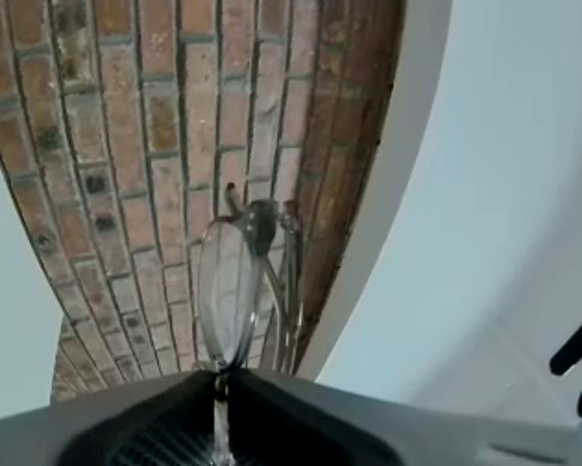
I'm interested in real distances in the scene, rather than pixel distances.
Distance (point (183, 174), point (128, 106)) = 5.8 in.
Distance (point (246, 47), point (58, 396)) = 43.7 in.
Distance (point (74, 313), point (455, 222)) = 36.3 in.
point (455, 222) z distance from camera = 26.1 in.
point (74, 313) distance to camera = 19.4 in.
